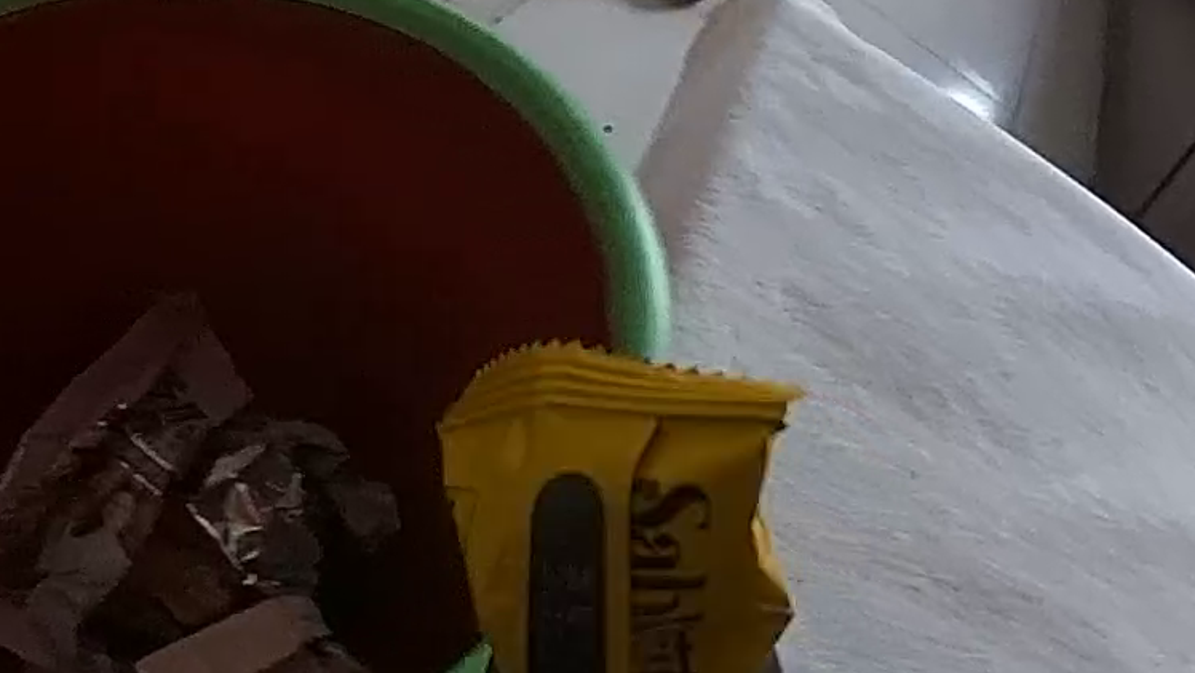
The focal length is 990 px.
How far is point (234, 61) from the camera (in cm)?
27.1
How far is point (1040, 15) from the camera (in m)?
1.527
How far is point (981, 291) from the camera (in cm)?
34.3
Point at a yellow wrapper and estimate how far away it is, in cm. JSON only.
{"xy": [604, 478], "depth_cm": 9.8}
